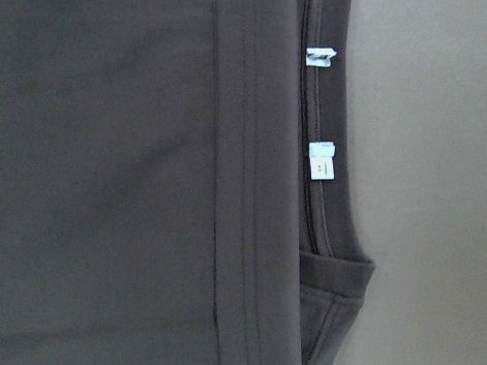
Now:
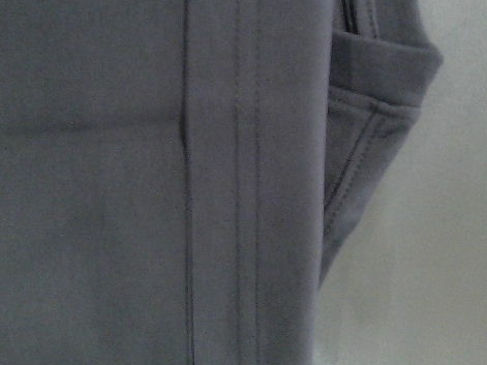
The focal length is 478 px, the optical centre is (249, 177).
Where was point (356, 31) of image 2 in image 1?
[318, 252]
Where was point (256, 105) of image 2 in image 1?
[256, 302]
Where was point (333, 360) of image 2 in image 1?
out of view
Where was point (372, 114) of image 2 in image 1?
[332, 303]
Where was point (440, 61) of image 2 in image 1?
[374, 269]
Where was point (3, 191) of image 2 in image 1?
[111, 354]
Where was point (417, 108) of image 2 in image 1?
[360, 298]
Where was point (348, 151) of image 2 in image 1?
[318, 327]
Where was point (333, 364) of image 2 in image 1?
out of view
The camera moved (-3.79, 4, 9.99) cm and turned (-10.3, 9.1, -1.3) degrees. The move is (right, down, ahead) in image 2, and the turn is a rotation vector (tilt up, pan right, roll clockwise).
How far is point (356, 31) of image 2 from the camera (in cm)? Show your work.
Match in image 1: (318, 252)
Lens distortion: small
Corrected for the turn = (318, 252) rotated by (10.3, -9.1, 1.3) degrees = (240, 166)
Shift in y = 166 - 31 = 135 px
Pixels from centre = 166 - 177 = -11 px
Depth = (focal length * move down - pixels from centre * move ahead) / shift = (478 * 4 - (-11) * 9.99) / 135 = (1912 - (-109.89)) / 135 = 2021.89 / 135 = 15.0 cm
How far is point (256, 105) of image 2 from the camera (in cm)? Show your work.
Match in image 1: (256, 302)
Lens distortion: small
Corrected for the turn = (256, 302) rotated by (10.3, -9.1, 1.3) degrees = (179, 213)
Shift in y = 213 - 105 = 108 px
Pixels from centre = 213 - 177 = 36 px
Depth = (focal length * move down - pixels from centre * move ahead) / shift = (478 * 4 - 36 * 9.99) / 108 = (1912 - 359.64) / 108 = 1552.36 / 108 = 14.4 cm
